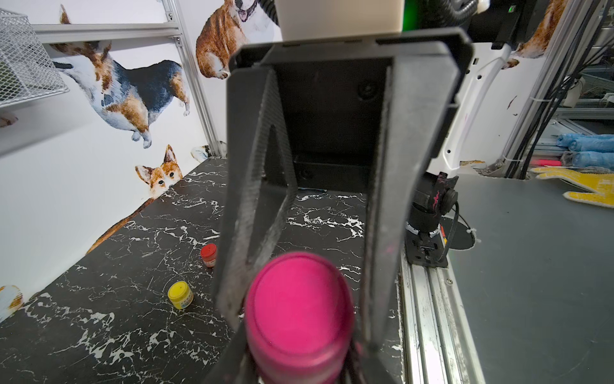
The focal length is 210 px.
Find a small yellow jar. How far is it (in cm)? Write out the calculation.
Location: (180, 292)
Edge pixels: (173, 284), (188, 305)
Apparent size = √((188 - 173)² + (305 - 284)²) = 26 px
Physical size ≈ 4.5 cm
Distance from the camera = focal length · physical size / apparent size = 210 · 4.5 / 26 = 36.3 cm
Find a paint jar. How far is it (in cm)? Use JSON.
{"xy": [209, 250], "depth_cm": 44.7}
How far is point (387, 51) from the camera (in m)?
0.073
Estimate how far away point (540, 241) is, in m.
0.449
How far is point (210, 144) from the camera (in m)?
0.917
